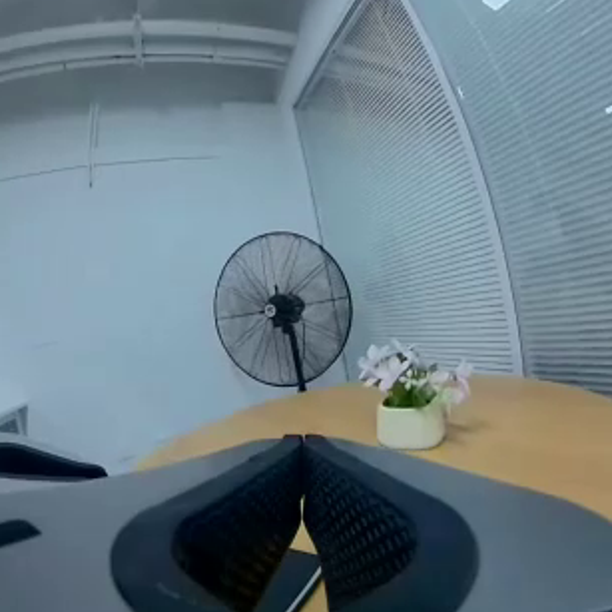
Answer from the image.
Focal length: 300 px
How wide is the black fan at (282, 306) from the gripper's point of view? 0.7 metres
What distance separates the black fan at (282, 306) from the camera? 1.5 metres
